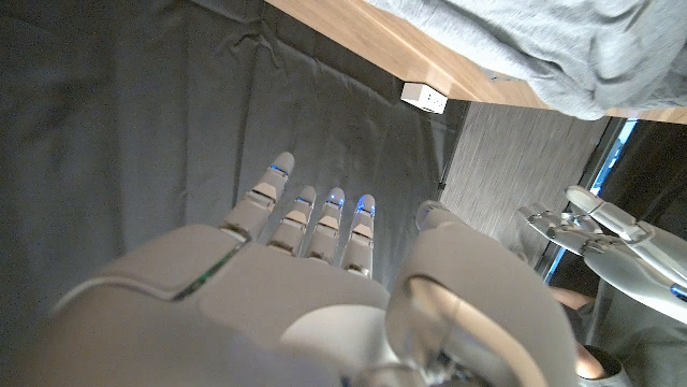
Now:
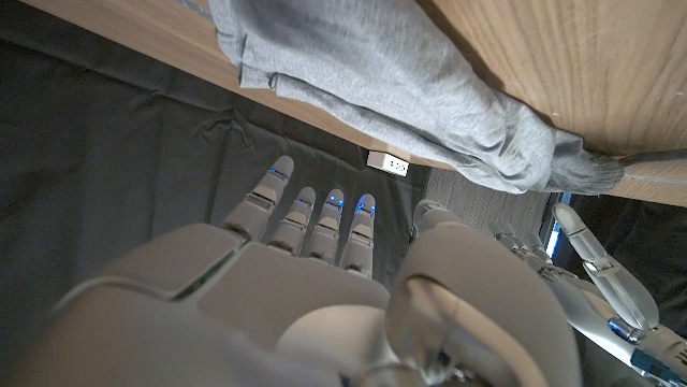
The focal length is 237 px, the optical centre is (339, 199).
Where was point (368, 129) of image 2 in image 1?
[430, 23]
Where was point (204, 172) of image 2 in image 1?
[234, 95]
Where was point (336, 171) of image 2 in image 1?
[367, 104]
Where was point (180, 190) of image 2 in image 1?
[212, 114]
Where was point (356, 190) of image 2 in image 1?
[389, 128]
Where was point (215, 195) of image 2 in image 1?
[246, 121]
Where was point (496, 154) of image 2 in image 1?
[617, 30]
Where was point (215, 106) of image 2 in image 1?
[242, 16]
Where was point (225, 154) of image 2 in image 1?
[255, 75]
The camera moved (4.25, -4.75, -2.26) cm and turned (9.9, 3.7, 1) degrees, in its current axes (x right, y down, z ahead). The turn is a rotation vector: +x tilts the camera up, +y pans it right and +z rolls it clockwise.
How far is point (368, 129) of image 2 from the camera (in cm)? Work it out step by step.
Same point in image 1: (430, 23)
Lens distortion: small, but non-square pixels can throw off triangulation
Depth ≈ 33.6 cm
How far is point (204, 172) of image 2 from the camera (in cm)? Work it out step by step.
Same point in image 1: (234, 95)
Lens distortion: small, but non-square pixels can throw off triangulation
Depth ≈ 47.0 cm
